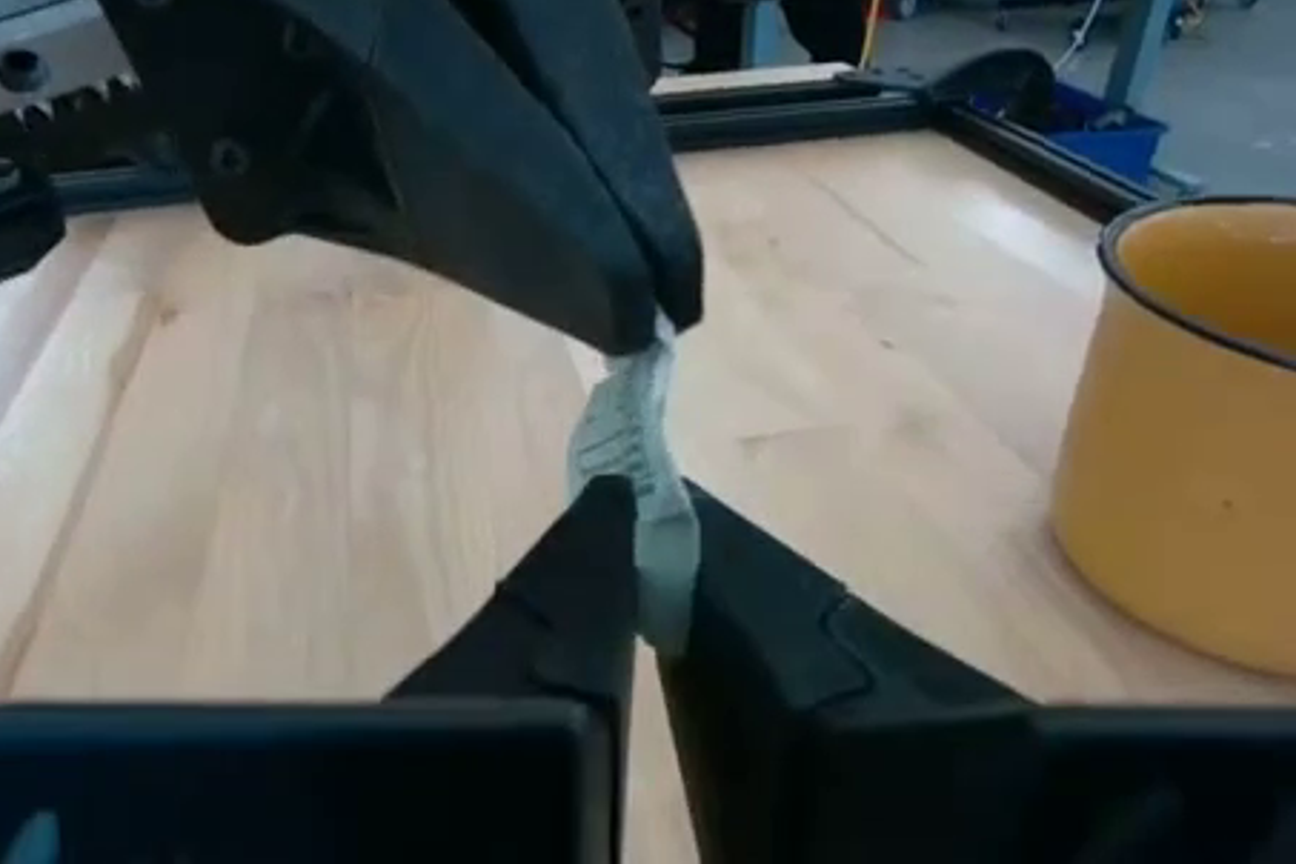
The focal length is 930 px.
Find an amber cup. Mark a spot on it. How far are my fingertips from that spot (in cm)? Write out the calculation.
Where the fingertips would meet: pixel (635, 510), depth ≈ 10.9 cm
Amber cup: pixel (1257, 476), depth ≈ 22.1 cm
Forward = object depth − fingertip depth = 22.1 − 10.9 = 11.2 cm
Right of the fingertips ≈ 16.1 cm
Down from the fingertips ≈ 1.1 cm
Straight-line distance = √(forward² + right² + down²) = √(11.2² + 16.1² + 1.1²) = 19.6 cm
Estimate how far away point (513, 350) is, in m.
0.40
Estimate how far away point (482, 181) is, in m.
0.10
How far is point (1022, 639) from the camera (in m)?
0.26
